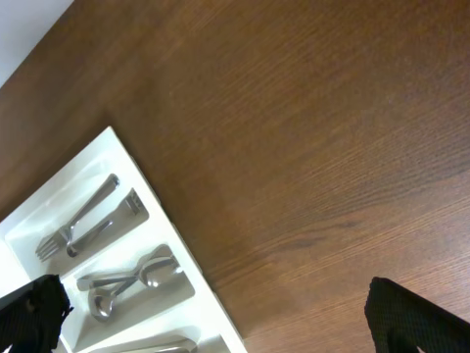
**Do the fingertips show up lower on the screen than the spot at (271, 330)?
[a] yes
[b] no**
[b]

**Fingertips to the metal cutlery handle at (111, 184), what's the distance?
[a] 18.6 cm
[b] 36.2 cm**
[b]

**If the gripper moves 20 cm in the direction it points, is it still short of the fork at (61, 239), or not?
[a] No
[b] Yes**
[b]

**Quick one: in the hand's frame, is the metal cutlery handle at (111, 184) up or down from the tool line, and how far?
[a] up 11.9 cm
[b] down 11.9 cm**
[b]

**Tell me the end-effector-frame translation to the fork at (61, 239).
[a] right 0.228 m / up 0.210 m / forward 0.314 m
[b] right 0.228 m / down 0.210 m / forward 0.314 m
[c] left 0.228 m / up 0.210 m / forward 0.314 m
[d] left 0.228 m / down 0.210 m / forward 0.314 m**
[d]

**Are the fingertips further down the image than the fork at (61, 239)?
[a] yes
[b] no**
[a]

